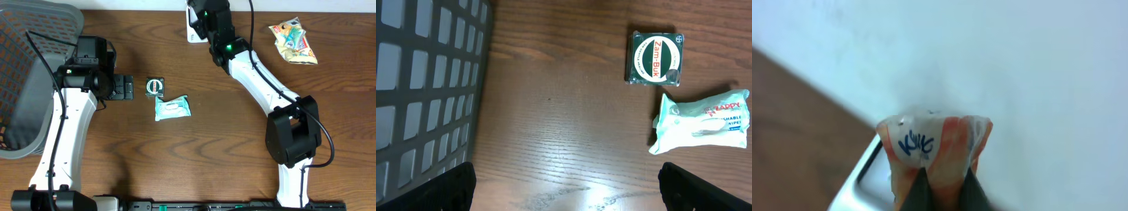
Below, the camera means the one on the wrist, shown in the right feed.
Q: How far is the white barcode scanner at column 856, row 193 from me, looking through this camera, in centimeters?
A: 23.4cm.
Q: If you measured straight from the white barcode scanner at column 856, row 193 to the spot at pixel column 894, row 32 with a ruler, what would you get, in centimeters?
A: 18.5cm.
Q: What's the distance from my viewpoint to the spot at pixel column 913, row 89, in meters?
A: 0.303m.
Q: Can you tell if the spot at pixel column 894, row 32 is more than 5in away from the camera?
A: Yes.
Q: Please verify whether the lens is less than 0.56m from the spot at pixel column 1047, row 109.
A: Yes.
